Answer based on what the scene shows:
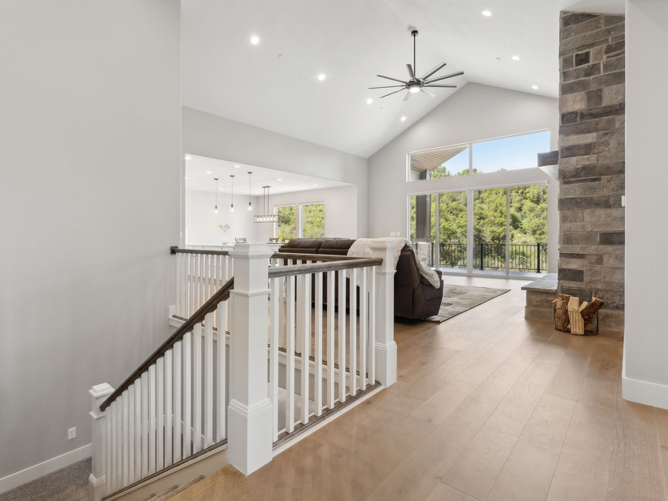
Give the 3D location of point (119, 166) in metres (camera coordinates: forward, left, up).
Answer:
(3.48, 2.20, 0.86)

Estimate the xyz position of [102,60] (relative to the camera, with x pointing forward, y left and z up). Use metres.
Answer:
(3.31, 2.28, 1.87)

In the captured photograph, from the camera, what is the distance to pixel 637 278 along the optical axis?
2.31 meters

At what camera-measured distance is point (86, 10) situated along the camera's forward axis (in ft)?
10.4

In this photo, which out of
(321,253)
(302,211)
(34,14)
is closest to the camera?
(34,14)

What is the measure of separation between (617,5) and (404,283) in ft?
11.5

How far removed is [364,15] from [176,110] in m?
3.54

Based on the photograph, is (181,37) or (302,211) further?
(302,211)

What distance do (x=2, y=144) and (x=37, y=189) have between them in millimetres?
415

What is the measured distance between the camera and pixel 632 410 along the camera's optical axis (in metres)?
2.23

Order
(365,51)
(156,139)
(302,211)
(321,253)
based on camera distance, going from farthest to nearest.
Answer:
1. (302,211)
2. (365,51)
3. (321,253)
4. (156,139)

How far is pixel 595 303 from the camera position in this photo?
3.77 m

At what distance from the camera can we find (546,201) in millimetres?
8201

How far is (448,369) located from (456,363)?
0.18 meters

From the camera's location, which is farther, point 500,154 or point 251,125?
point 500,154

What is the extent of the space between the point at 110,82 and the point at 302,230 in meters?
8.93

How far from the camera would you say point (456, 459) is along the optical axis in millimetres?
1705

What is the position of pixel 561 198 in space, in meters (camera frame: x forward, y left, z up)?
(4.12, -2.48, 0.58)

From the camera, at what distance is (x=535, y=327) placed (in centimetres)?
411

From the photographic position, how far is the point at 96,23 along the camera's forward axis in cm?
325

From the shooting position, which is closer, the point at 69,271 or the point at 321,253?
the point at 69,271

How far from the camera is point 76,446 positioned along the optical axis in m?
3.19

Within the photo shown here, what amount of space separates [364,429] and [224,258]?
7.60ft
